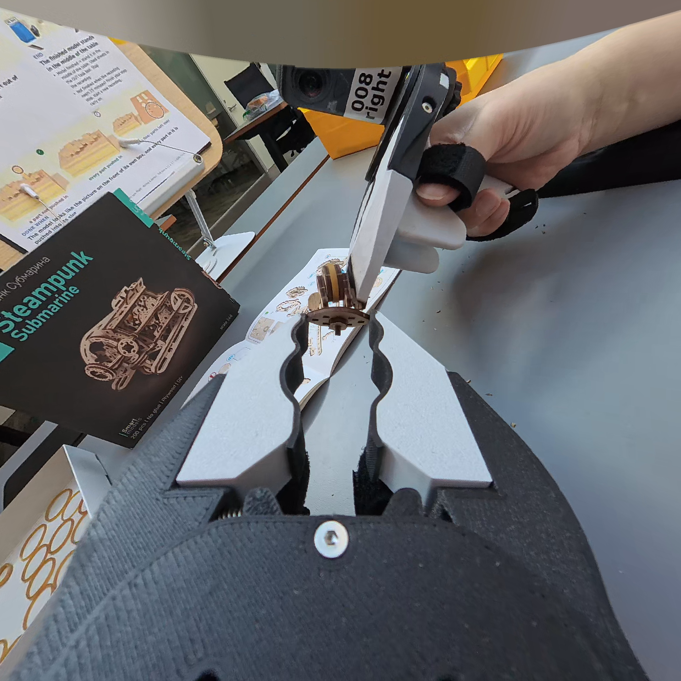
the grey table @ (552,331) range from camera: 17.1 centimetres
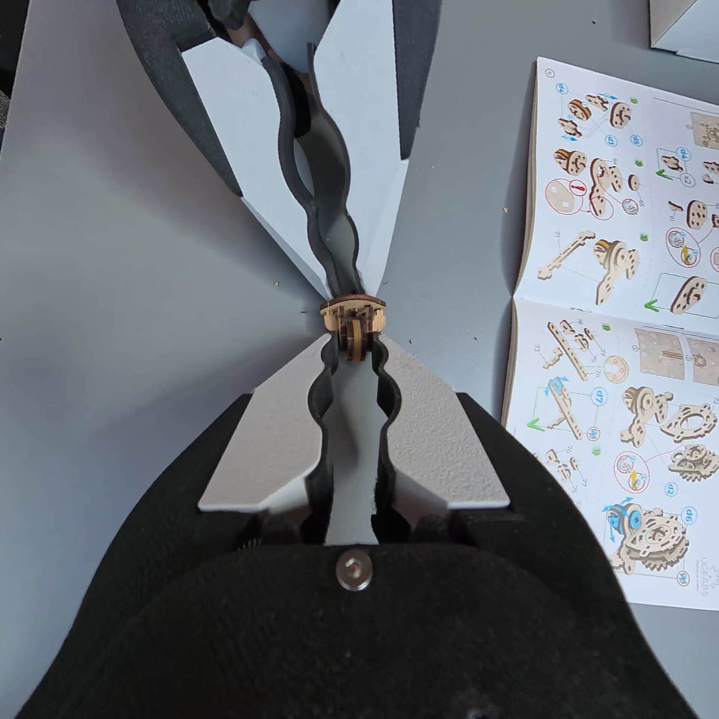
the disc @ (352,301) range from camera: 13.7 centimetres
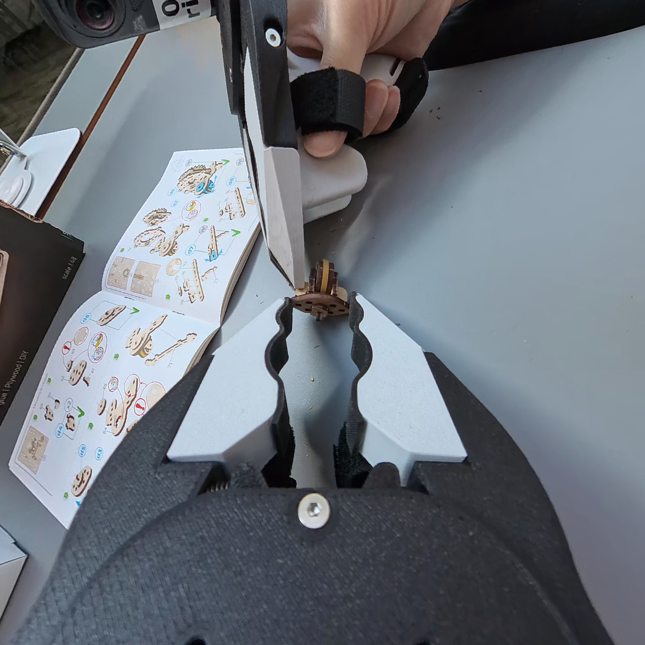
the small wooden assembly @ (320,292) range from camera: 13.9 centimetres
